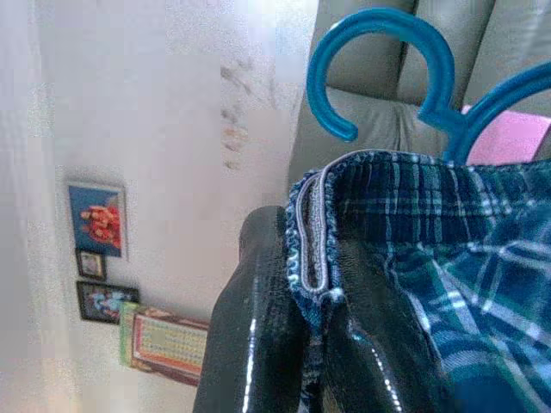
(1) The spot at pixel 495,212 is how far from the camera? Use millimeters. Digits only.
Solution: 130
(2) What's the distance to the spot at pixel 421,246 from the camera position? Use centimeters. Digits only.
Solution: 12.6
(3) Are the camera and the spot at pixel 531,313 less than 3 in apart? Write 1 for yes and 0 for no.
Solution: 0
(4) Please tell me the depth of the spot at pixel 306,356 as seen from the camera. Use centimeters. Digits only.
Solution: 6.1
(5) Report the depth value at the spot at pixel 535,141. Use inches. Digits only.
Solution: 27.2
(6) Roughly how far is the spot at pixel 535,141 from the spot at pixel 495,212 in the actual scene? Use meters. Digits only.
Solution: 0.721
